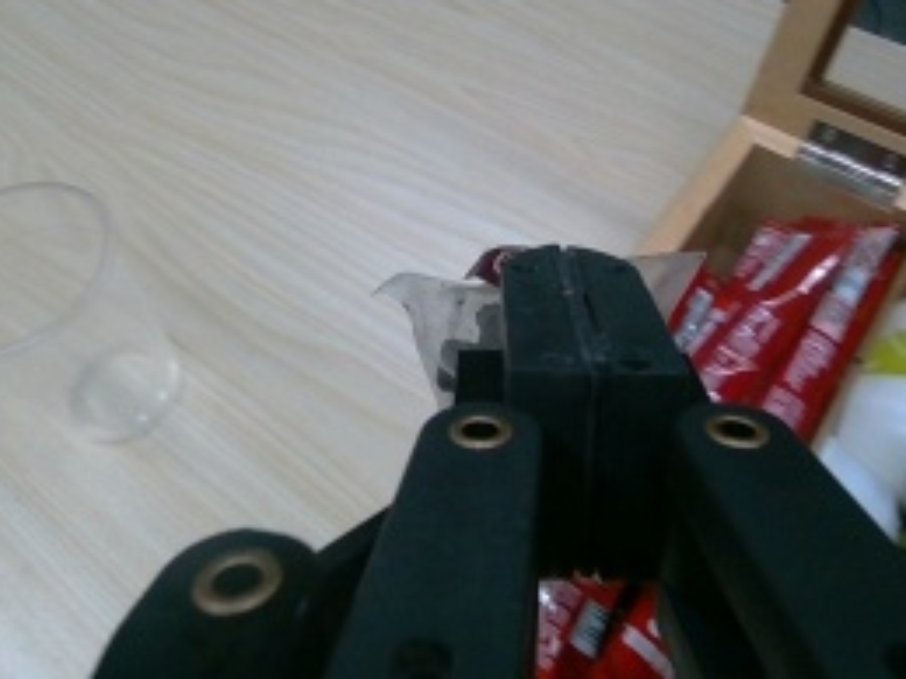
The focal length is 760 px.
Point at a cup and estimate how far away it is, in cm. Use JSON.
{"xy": [15, 295], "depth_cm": 28.8}
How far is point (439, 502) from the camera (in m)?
0.06
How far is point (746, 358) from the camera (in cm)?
23.2
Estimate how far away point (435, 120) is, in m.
0.41
